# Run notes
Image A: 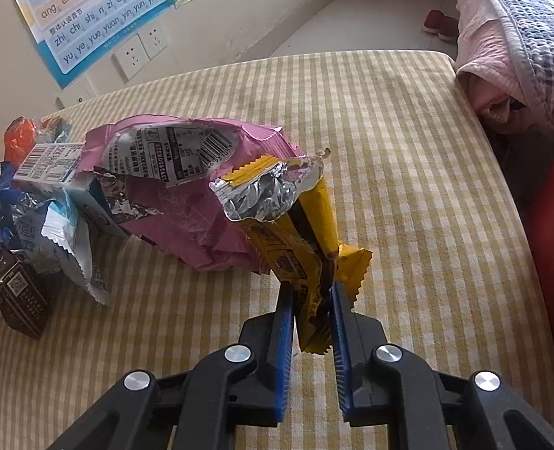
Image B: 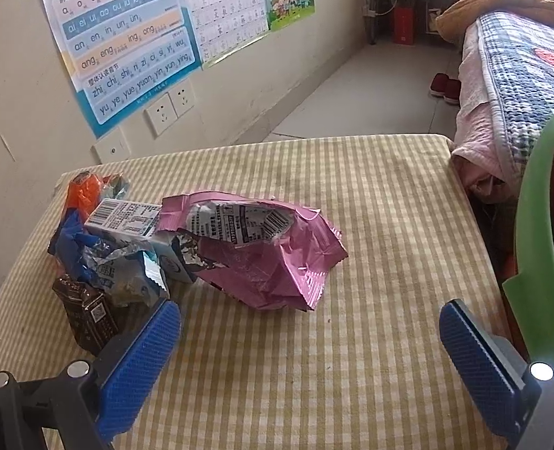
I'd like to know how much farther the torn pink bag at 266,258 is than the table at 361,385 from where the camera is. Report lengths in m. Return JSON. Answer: {"answer_m": 0.044}
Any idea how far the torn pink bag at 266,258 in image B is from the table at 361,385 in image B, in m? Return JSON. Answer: {"answer_m": 0.108}
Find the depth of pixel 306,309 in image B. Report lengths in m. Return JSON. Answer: {"answer_m": 0.201}
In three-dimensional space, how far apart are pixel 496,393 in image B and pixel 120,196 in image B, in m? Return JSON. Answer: {"answer_m": 0.364}
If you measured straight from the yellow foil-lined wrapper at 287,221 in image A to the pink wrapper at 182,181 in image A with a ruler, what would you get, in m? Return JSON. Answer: {"answer_m": 0.083}
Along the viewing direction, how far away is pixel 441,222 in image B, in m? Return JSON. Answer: {"answer_m": 0.257}
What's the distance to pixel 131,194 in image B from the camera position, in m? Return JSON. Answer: {"answer_m": 0.372}
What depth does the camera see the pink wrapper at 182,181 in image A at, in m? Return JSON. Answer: {"answer_m": 0.161}
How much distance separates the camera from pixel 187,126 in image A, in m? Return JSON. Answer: {"answer_m": 0.147}
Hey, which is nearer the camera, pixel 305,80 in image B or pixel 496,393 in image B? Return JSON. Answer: {"answer": "pixel 496,393 in image B"}
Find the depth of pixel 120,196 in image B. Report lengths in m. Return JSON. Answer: {"answer_m": 0.331}
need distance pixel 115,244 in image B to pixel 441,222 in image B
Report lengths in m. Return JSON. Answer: {"answer_m": 0.281}
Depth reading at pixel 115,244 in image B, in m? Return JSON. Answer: {"answer_m": 0.249}
